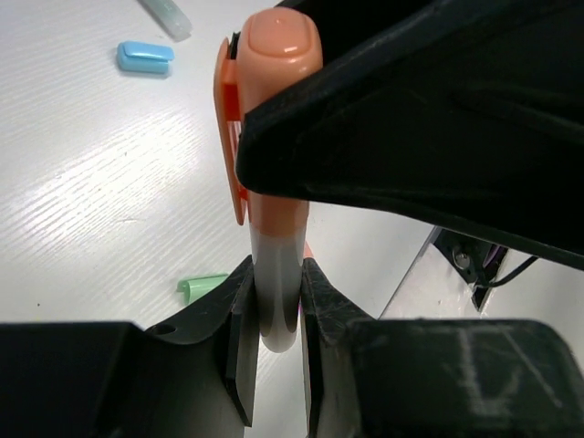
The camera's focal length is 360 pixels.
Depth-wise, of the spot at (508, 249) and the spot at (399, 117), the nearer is the spot at (399, 117).
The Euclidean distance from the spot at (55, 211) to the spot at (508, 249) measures 549 mm.
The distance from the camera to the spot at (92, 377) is 32 mm.
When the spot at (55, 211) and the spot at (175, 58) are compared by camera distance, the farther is the spot at (175, 58).
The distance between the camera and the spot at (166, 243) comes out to 285 mm.
